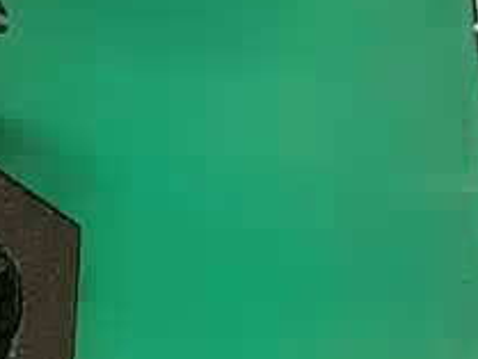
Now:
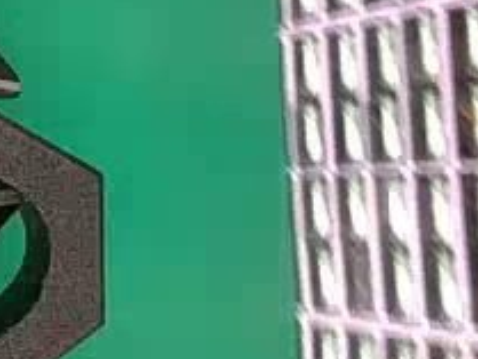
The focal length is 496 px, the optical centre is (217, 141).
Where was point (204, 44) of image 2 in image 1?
[449, 210]
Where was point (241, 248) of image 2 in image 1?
out of view
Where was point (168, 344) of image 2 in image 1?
out of view
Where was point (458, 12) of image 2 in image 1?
out of view
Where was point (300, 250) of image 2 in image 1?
out of view
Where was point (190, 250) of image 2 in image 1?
out of view
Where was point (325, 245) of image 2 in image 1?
out of view
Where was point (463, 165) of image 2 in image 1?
out of view
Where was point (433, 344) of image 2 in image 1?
out of view
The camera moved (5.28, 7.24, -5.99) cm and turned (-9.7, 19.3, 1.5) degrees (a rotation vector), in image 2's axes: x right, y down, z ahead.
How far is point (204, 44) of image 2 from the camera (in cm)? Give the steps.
Match in image 1: (449, 210)
Lens distortion: small
Corrected for the turn = (449, 210) rotated by (9.7, -19.3, -1.5) degrees = (266, 119)
Disparity in y = 119 − 44 = 75 px
Pixels from centre = 119 − 141 = -22 px
Depth = (focal length × move down − pixels from centre × move ahead) / disparity = (496 × 7.24 − (-22) × (-5.99)) / 75 = (3591.04 − 131.78) / 75 = 3459.26 / 75 = 46.1 cm
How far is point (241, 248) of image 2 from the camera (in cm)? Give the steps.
Match in image 1: out of view, so can't triangulate
Depth ≈ 48.7 cm
